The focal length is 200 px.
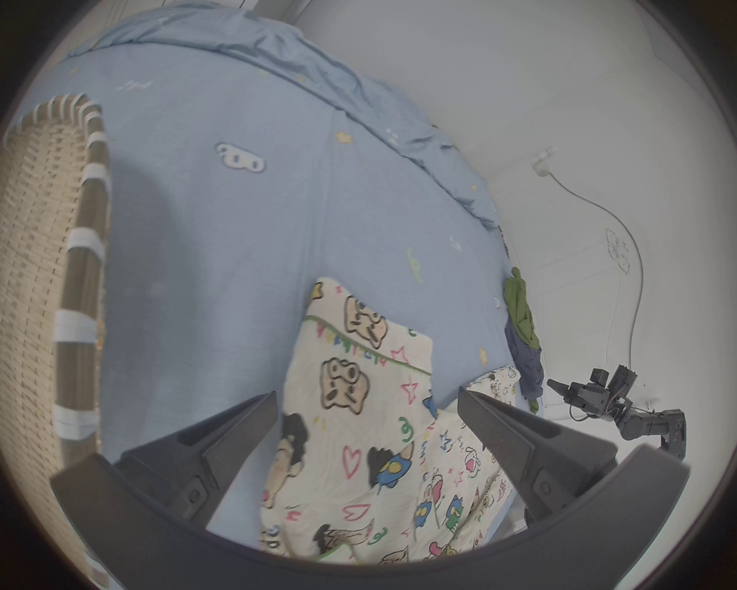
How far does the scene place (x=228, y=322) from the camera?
10.9 cm

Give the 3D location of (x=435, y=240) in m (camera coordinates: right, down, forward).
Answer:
(0.122, -0.100, 0.345)

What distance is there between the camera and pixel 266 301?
5.13 inches

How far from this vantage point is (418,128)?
0.429 m

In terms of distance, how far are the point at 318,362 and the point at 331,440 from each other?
2.16 inches

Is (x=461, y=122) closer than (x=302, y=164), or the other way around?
(x=302, y=164)

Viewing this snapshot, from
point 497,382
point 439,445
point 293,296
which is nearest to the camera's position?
point 293,296

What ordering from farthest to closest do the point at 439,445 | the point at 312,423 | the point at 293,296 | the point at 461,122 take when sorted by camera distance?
the point at 461,122, the point at 439,445, the point at 293,296, the point at 312,423

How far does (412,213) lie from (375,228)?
120 mm

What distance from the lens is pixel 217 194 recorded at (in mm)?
125

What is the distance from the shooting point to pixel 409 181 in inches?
14.46

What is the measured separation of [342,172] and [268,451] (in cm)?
29.5

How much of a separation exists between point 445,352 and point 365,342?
5.53 inches

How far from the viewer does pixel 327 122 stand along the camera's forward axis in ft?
0.850

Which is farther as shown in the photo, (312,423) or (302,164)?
(302,164)

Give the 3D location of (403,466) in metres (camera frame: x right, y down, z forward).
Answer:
(0.031, 0.150, 0.141)

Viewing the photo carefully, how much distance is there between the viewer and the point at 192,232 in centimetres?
10.6

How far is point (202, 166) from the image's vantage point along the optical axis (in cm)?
11.9

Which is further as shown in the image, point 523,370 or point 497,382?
point 523,370

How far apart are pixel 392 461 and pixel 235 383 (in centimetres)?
13.8

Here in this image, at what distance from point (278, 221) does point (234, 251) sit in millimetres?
48

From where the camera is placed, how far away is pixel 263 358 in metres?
0.117

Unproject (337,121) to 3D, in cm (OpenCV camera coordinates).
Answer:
(-5.4, -30.8, 28.1)
